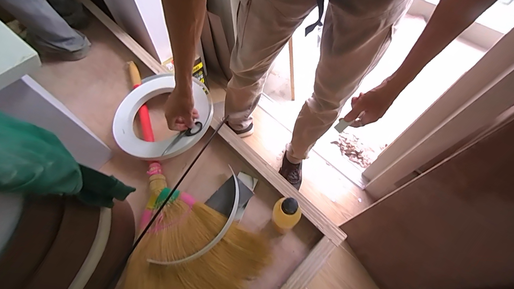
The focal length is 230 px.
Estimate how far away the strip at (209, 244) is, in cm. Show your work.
Opposite edges: (232, 167), (150, 263)
True span ~ 30.4 cm
Apparent span = sqrt((232 - 150)**2 + (263 - 167)**2) = 126 px
Distance from the camera = focal length * true span / apparent span = 230 * 30.4 / 126 = 55.5 cm
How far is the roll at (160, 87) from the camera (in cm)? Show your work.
Opposite edges: (113, 117), (212, 117)
True span ~ 29.1 cm
Apparent span = 212 - 113 = 99 px
Distance from the camera = focal length * true span / apparent span = 230 * 29.1 / 99 = 67.6 cm
